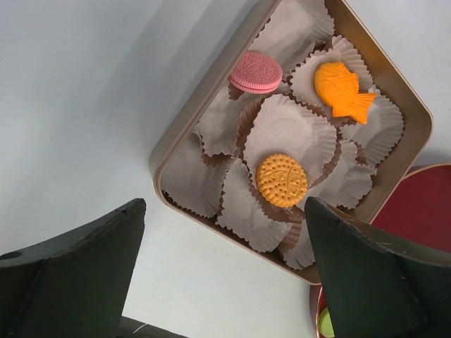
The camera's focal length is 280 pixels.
> So is the pink cookie left of the fingers, or right of them?
right
> The box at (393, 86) — left of the gripper or not?
no
> Along the approach axis, how far is the pink cookie ahead of the jaws? Round it.
11 cm
> How far ahead along the tool axis is the box from the TCP? Round it.
12 cm
